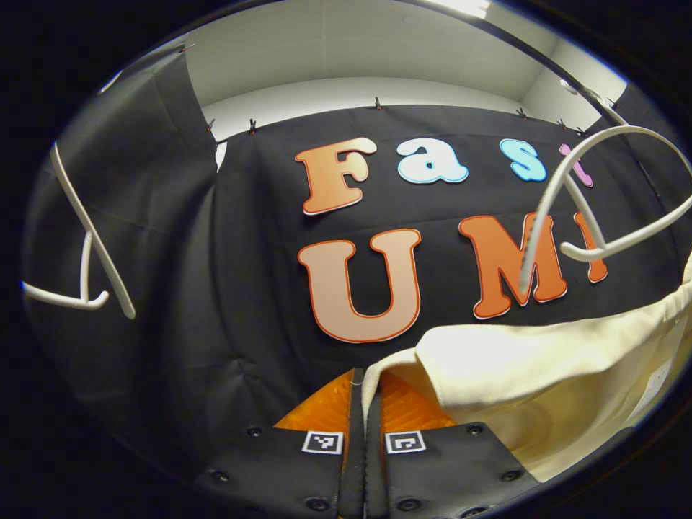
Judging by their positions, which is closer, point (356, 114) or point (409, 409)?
point (409, 409)

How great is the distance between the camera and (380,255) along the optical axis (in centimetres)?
58.0

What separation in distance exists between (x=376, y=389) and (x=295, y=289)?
0.538m

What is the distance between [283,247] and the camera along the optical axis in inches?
25.76

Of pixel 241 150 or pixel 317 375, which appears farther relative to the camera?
pixel 241 150

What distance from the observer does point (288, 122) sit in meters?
0.793

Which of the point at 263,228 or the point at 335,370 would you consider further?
the point at 263,228

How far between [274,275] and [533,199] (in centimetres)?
85.2

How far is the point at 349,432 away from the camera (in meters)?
0.066

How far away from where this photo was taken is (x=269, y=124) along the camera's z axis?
81.2cm

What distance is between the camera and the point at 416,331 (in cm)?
51.5

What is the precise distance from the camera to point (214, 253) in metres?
0.644

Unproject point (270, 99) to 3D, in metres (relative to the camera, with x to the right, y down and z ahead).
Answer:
(-0.469, -1.062, 0.986)

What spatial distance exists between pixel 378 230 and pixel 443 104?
76.5cm

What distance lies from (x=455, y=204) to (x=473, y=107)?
2.130 ft

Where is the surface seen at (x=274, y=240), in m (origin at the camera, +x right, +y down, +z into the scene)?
(-0.214, -0.065, 0.669)

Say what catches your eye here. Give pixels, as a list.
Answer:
- cream garment (553, 367)

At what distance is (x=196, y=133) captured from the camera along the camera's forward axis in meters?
0.590
